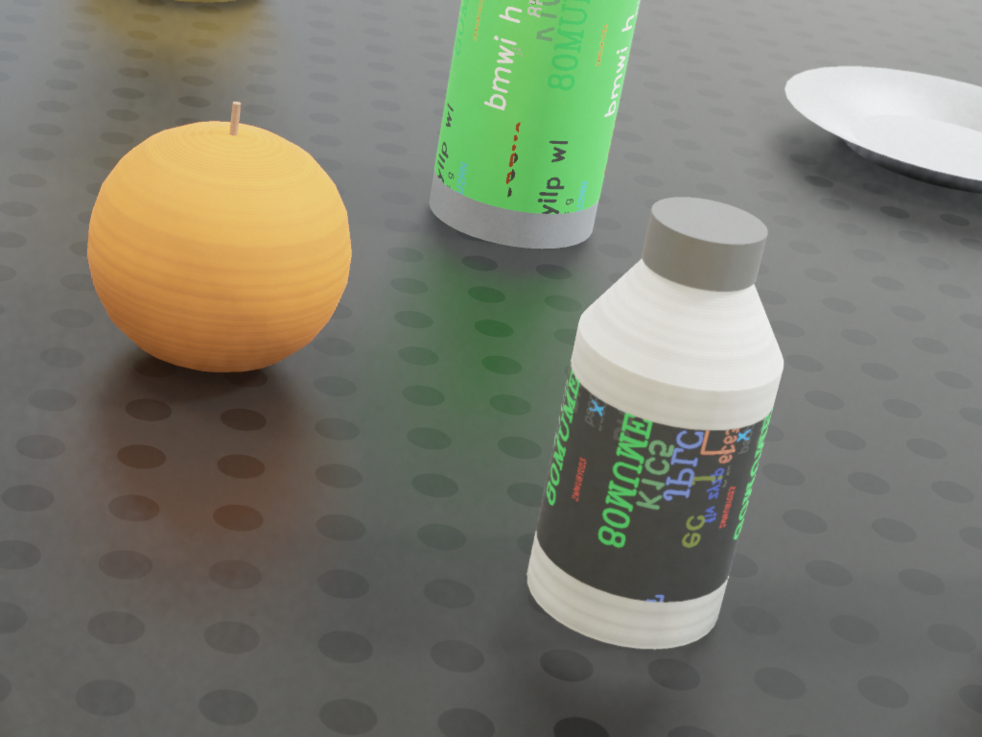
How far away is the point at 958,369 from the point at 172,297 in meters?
0.307

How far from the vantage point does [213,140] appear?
573mm

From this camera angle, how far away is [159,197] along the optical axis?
21.99 inches

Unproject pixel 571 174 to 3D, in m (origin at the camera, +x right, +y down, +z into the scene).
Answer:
(0.031, -0.076, 0.731)

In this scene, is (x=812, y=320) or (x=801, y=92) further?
(x=801, y=92)

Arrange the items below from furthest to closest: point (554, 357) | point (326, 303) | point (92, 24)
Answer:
point (92, 24), point (554, 357), point (326, 303)

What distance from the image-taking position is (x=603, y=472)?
0.482 m

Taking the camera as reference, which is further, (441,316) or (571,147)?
(571,147)

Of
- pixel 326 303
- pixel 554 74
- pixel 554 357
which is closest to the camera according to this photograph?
pixel 326 303

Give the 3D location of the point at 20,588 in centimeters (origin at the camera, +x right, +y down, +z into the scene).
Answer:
(-12.0, 5.6, 47.7)

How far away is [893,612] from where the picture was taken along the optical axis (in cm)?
53.8

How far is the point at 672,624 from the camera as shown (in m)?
0.499

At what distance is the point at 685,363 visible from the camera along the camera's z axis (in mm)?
466

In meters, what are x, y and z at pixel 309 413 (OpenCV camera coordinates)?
(-0.057, 0.014, 0.587)

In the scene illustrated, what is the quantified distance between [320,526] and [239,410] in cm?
6.9

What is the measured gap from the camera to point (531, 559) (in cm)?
51.8

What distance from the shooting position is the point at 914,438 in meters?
0.644

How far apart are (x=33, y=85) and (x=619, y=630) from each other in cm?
43.6

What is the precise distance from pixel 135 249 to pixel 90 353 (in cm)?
5.4

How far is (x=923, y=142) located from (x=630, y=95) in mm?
150

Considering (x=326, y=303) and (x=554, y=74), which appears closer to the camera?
(x=326, y=303)

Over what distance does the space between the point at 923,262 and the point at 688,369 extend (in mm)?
364

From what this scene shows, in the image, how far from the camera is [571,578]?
1.635 ft
